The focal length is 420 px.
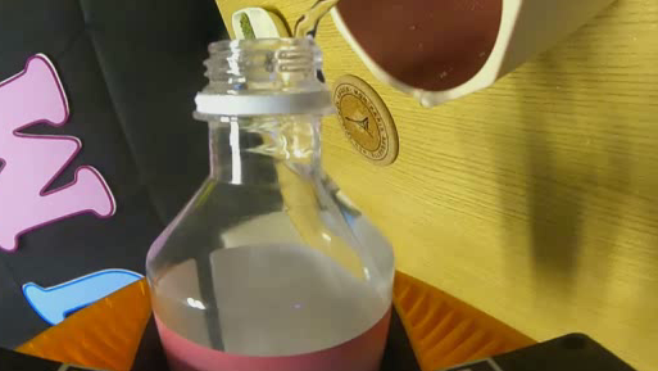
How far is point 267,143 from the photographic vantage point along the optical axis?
0.091m

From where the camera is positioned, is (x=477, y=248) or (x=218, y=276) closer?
(x=218, y=276)

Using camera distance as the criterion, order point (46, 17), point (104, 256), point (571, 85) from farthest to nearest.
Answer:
point (104, 256)
point (46, 17)
point (571, 85)

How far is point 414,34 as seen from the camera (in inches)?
6.04

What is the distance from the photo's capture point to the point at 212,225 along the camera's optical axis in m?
0.092

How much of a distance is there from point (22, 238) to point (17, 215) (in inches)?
2.07

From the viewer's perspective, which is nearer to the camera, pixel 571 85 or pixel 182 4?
pixel 571 85

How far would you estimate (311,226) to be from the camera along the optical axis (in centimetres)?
9.3

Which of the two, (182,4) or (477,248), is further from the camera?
(182,4)

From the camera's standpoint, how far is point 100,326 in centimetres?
9.7

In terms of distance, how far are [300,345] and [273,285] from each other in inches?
0.68

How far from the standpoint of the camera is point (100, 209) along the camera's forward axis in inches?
26.91

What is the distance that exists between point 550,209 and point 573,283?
3.05 inches

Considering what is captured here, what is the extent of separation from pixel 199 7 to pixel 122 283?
62.5cm

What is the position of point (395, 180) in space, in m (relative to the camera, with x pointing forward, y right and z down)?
(0.429, 0.068, -0.004)

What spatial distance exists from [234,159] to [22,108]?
72.8cm

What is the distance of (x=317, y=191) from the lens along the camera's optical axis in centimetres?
9.8

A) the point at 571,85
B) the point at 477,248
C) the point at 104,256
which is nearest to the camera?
the point at 571,85

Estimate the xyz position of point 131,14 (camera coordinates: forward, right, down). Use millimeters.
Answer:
(632, -355, -340)

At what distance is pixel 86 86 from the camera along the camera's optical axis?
0.629 meters

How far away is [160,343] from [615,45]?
0.239 metres

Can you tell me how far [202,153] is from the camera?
2.420 feet

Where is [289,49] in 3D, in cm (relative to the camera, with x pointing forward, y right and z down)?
(8.7, -0.8, -3.4)
